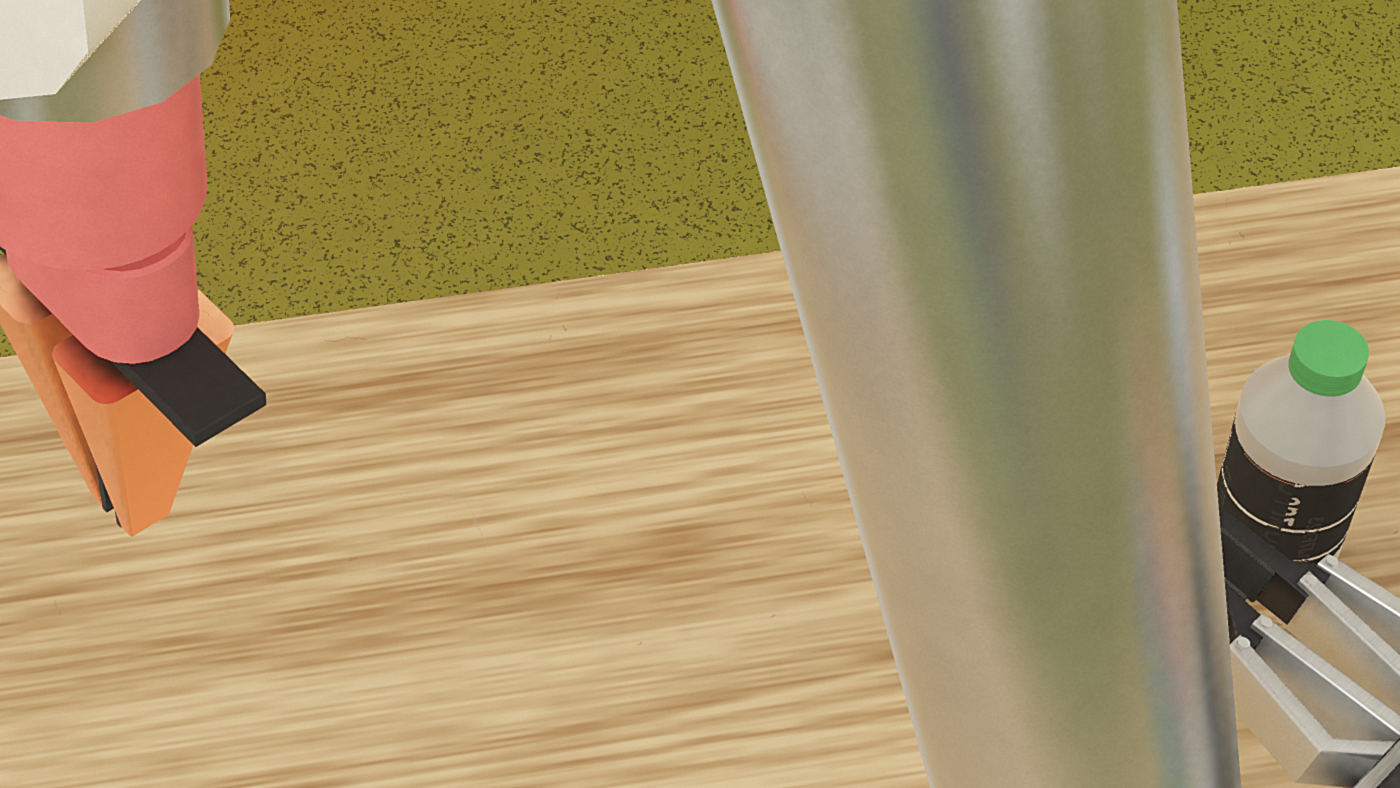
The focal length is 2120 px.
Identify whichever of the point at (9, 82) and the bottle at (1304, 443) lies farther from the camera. That's the bottle at (1304, 443).
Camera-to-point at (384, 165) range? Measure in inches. About 82.0 inches from the camera.
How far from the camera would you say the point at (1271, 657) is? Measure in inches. It's 30.1 inches away.
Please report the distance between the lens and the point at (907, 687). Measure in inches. Roughly 18.9 inches.
